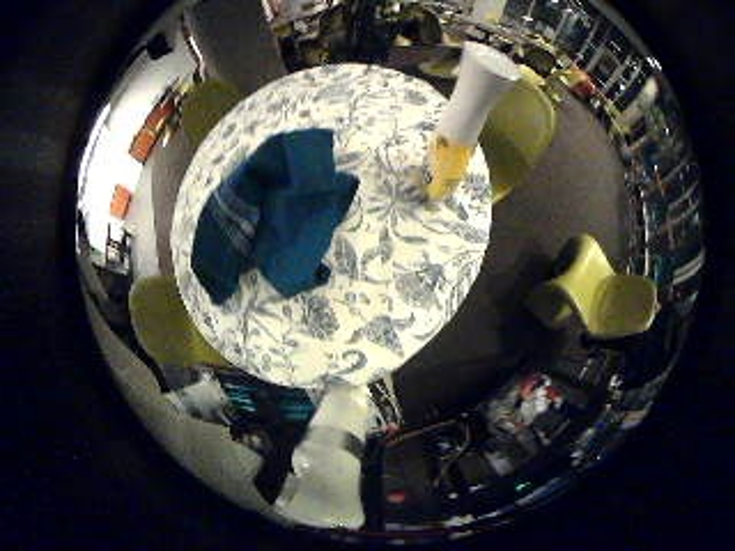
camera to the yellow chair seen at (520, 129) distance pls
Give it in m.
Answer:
0.487
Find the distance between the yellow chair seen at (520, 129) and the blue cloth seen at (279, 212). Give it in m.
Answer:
0.779
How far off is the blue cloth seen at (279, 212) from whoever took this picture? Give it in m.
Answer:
0.229
